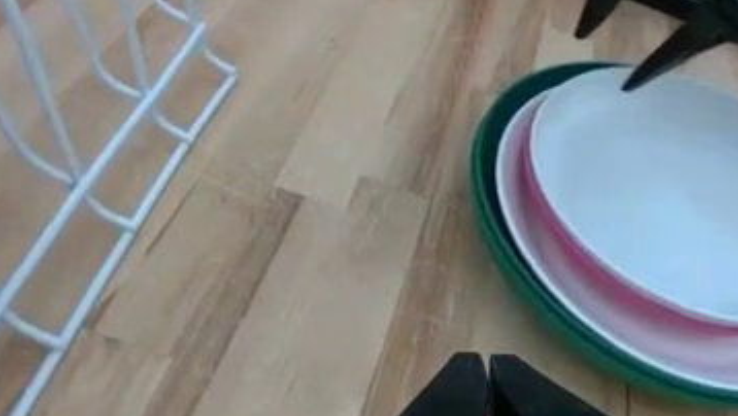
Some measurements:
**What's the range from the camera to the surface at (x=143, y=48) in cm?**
44.4 cm

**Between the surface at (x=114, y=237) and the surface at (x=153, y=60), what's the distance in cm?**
14.3 cm

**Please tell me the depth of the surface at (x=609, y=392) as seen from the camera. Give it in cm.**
33.4 cm

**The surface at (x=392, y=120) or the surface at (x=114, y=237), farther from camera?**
the surface at (x=392, y=120)

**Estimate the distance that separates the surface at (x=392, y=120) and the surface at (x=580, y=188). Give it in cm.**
13.1 cm

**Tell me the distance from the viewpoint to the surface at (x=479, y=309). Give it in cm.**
35.5 cm

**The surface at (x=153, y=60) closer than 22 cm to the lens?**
no

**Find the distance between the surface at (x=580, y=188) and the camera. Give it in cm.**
38.2 cm

